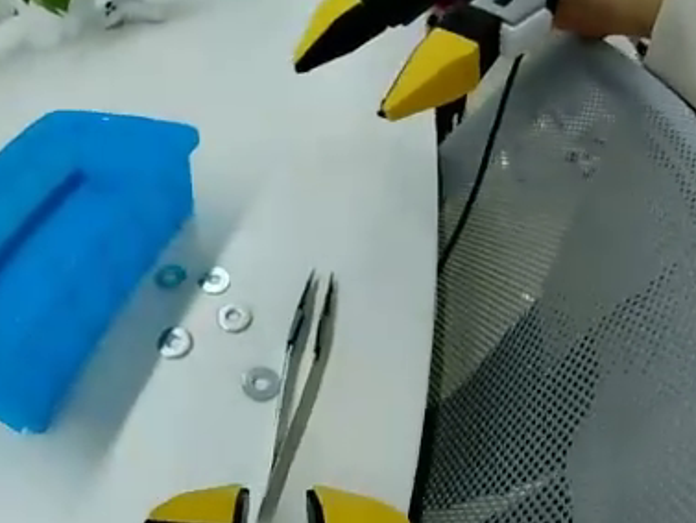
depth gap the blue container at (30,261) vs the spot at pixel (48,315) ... 59 millimeters.
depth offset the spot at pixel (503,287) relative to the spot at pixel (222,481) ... 108 millimeters.
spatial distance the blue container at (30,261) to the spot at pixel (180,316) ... 104 millimeters.
